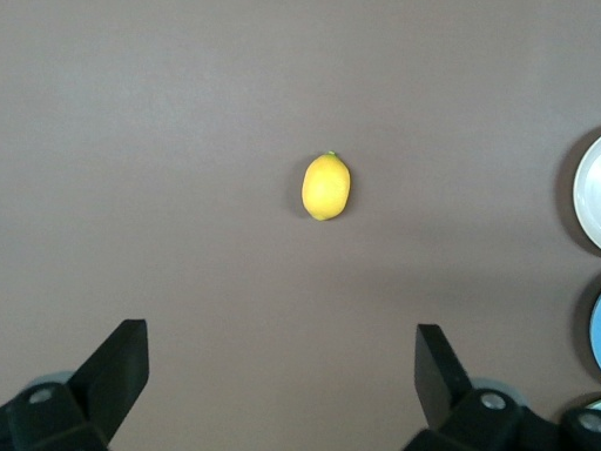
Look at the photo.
(1) Would the lemon go between two walls 4 centimetres apart? Format: JSON
Solution: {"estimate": false}
(2) In the real world, how long is the lemon? [centimeters] Format: JSON
Solution: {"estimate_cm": 9.3}
